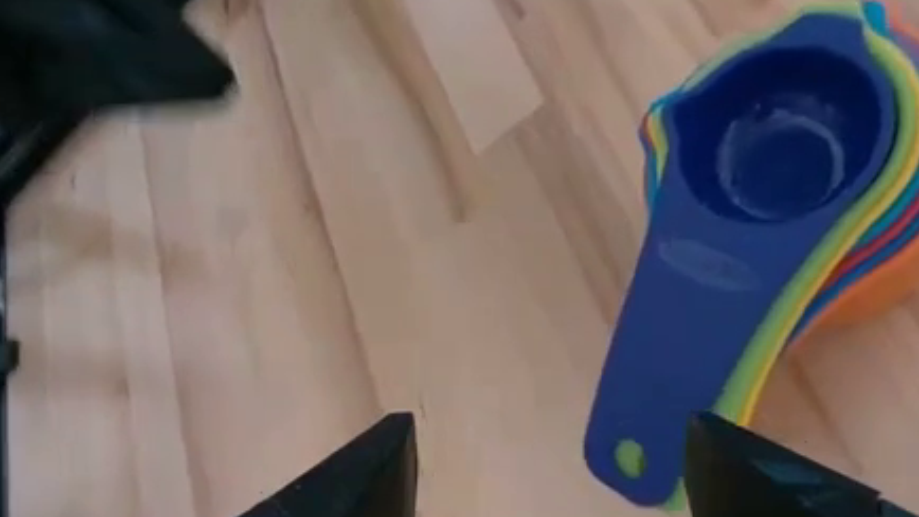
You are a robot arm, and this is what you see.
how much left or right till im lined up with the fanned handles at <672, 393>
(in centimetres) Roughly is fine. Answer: For the fanned handles at <672, 393>: 3 cm right.
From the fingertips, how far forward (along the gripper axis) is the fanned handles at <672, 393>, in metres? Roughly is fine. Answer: Estimated 0.06 m.
